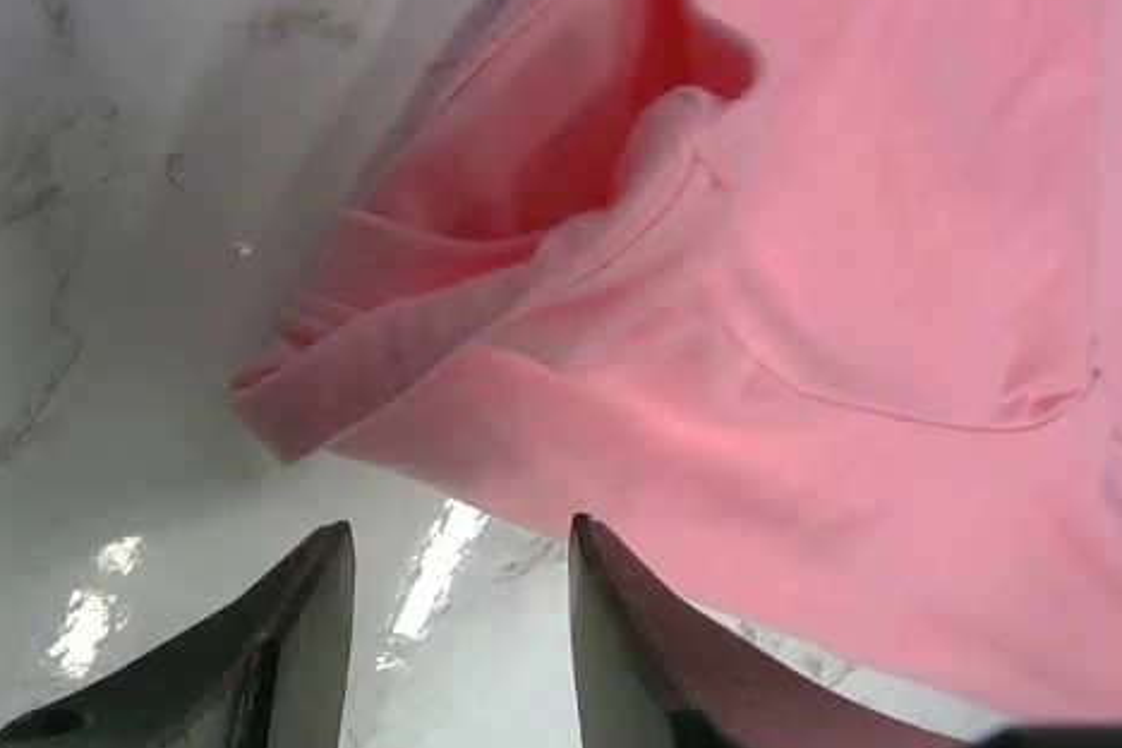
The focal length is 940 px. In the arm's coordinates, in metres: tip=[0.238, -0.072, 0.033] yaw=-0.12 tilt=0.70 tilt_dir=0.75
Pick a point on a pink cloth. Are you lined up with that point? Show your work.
Pink cloth: pixel (792, 255)
Going straight down, the gripper lands at: (389, 484)
Gap right in the image: about 0.090 m
Gap up in the image: about 0.034 m
Image right, in the arm's axes = (cos(yaw), sin(yaw)) = (cos(-0.12), sin(-0.12)) = (0.993, -0.120)
Image up, in the arm's axes = (-sin(yaw), cos(yaw)) = (0.120, 0.993)
Move = gap right * image right + gap up * image up = 0.090 * (0.993, -0.120) + 0.034 * (0.120, 0.993) = (0.093, 0.023) m
Goal = tip + move = (0.238, -0.072) + (0.093, 0.023) = (0.331, -0.049) m
Length of the move = sqrt(0.093^2 + 0.023^2) = 0.096 m
Lined up (within 0.02 m)? 0.096 >= 0.02, so no
